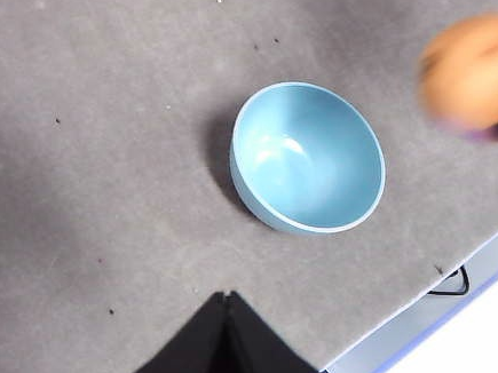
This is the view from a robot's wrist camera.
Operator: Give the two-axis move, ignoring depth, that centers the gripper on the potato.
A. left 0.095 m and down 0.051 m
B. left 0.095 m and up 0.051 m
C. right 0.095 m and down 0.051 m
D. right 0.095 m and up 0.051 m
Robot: D. right 0.095 m and up 0.051 m
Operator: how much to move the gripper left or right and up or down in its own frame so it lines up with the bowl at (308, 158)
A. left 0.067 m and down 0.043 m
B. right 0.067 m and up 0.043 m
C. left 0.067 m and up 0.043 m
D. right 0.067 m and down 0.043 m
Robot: D. right 0.067 m and down 0.043 m
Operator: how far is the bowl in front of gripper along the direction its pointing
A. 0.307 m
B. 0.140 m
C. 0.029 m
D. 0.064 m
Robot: A. 0.307 m
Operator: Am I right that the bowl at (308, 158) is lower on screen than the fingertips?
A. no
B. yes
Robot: A. no
